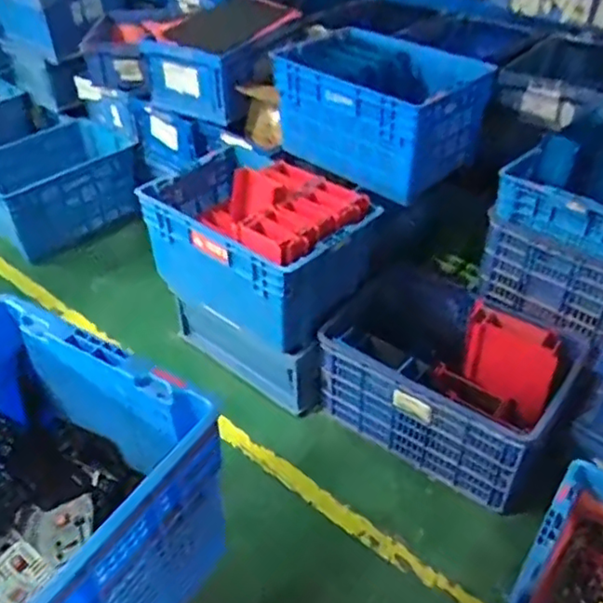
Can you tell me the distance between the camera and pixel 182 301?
6.374 ft

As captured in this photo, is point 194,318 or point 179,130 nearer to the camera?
point 194,318

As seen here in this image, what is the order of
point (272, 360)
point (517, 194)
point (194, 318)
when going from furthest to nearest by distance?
1. point (194, 318)
2. point (272, 360)
3. point (517, 194)

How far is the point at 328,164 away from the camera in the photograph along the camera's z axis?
192.9 cm

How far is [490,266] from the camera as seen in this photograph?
5.641ft

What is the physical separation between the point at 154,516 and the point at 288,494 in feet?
3.29

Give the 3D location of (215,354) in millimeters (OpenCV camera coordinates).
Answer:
(-269, 164, 1964)

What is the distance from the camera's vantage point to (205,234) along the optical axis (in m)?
1.61

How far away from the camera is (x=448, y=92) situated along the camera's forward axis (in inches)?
69.84

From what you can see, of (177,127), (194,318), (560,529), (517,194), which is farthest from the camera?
(177,127)

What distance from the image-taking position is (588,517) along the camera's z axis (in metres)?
1.33

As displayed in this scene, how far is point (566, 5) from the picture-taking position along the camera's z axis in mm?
1514

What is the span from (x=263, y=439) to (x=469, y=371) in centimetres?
69.3

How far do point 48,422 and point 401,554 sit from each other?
0.96 m

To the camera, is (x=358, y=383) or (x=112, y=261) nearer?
(x=358, y=383)

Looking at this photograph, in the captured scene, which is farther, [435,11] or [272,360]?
[435,11]

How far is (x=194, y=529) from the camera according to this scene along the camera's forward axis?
0.76 meters

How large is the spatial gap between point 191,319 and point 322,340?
545 mm

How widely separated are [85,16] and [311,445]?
6.188 feet

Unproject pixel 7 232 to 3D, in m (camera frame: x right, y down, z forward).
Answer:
(-1.074, -0.254, 2.302)

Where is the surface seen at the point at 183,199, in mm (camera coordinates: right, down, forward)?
(-347, -300, 1855)

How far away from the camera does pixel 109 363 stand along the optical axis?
76.5cm

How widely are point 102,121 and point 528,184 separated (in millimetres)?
1703
